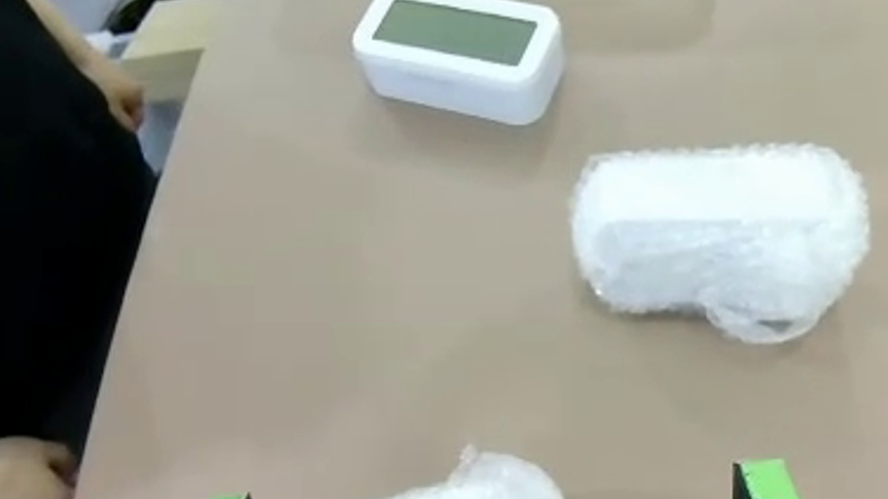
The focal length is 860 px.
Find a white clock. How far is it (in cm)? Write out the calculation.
Location: (467, 52)
Opposite edges: (357, 32), (560, 71)
Apparent size = sqrt((560 - 357)**2 + (71 - 32)**2) = 207 px
Physical size ~ 14.3 cm
Distance = focal length * physical size / apparent size = 860 * 14.3 / 207 = 59.4 cm
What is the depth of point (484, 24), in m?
0.559
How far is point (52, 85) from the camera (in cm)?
65.0
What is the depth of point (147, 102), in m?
1.746
